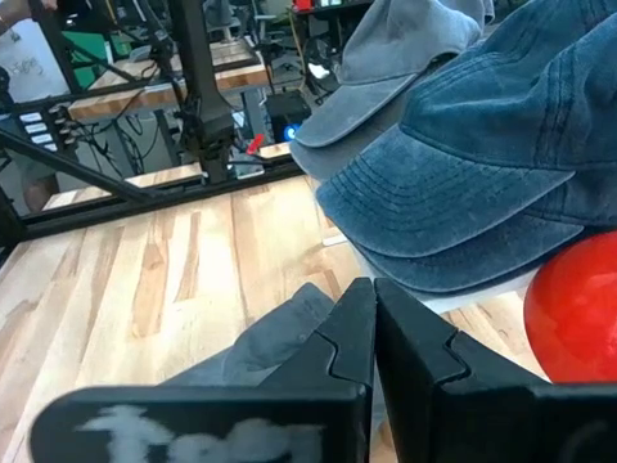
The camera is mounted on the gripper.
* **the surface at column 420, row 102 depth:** 10.3 in.
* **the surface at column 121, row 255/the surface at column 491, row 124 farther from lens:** The surface at column 121, row 255.
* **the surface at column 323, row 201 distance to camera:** 10.8 in.
